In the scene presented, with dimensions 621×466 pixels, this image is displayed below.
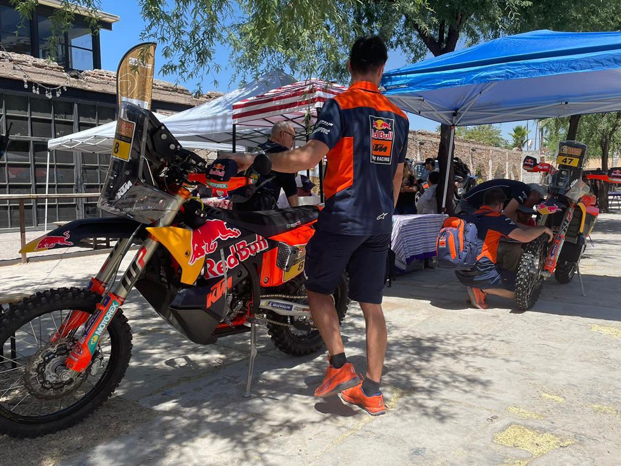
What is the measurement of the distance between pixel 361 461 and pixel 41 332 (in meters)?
1.76

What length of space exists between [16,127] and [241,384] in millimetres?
13001

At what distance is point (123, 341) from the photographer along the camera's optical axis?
9.16ft

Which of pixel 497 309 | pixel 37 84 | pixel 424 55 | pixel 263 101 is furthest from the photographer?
pixel 37 84

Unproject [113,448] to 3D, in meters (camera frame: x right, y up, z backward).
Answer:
(-0.94, -1.02, -2.53)

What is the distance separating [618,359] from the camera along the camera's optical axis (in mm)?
3886

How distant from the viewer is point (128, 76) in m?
3.99

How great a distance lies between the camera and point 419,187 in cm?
977

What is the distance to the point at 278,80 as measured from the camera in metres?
8.86

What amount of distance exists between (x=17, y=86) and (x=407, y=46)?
9.66 metres

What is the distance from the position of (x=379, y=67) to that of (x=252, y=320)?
161 cm

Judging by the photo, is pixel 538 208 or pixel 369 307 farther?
pixel 538 208

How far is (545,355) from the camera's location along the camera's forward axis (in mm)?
3951

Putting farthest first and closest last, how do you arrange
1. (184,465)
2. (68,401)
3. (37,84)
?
(37,84), (68,401), (184,465)

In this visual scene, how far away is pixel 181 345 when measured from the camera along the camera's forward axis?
13.6ft

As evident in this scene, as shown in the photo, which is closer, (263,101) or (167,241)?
(167,241)

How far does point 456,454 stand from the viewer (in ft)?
8.34

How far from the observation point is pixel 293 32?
4.17 meters

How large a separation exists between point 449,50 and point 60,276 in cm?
799

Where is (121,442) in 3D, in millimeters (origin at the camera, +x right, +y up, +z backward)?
(-914, -1016, -2589)

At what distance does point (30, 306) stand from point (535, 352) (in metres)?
3.38

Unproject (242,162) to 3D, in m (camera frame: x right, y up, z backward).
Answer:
(-0.33, 0.34, -2.62)

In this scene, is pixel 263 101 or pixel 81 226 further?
pixel 263 101
